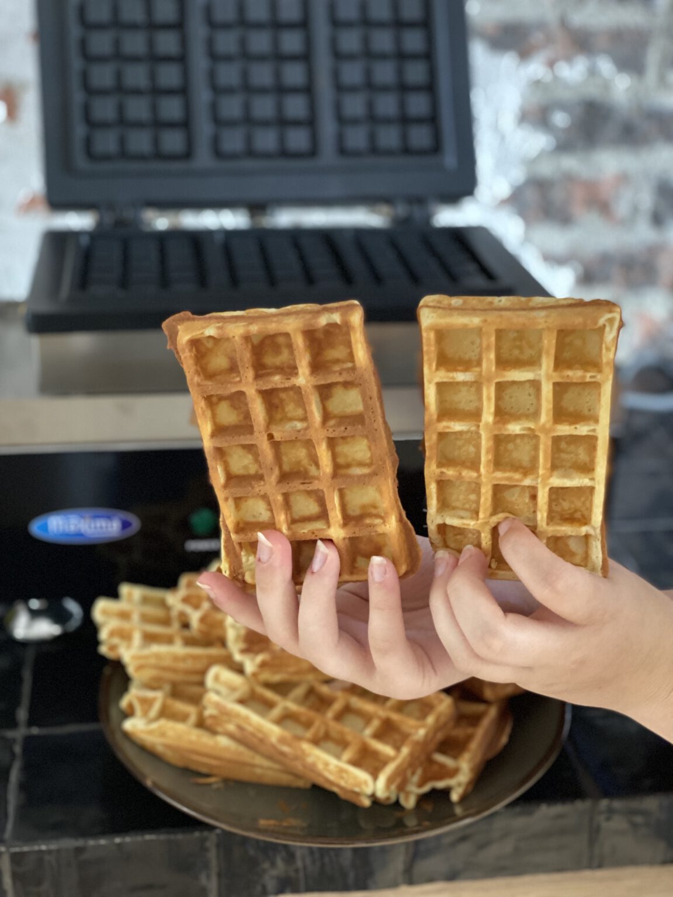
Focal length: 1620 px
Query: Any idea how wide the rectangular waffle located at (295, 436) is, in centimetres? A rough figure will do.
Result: about 9cm
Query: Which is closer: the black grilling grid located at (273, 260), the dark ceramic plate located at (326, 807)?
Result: the dark ceramic plate
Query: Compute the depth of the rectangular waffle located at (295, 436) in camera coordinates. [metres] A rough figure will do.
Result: about 0.82m
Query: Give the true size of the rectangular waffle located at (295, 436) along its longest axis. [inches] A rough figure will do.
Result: about 6in
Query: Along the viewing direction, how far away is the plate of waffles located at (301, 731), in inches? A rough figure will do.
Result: about 40in
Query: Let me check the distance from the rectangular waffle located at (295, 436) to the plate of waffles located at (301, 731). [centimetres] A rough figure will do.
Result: about 27cm
